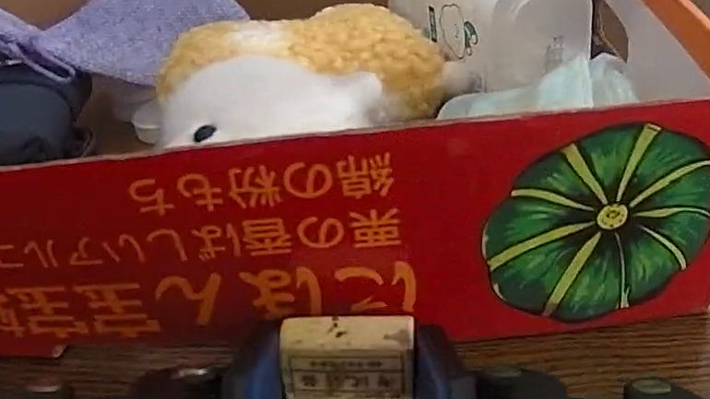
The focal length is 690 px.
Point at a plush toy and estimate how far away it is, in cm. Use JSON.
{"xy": [292, 64], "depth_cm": 19.8}
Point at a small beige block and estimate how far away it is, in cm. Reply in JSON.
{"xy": [334, 358], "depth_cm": 13.6}
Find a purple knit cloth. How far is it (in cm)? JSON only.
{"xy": [134, 26], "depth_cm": 32.6}
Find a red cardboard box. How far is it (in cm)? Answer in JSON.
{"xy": [559, 221], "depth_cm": 14.9}
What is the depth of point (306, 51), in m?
0.215
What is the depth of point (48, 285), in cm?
16.8
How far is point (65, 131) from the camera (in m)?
0.231
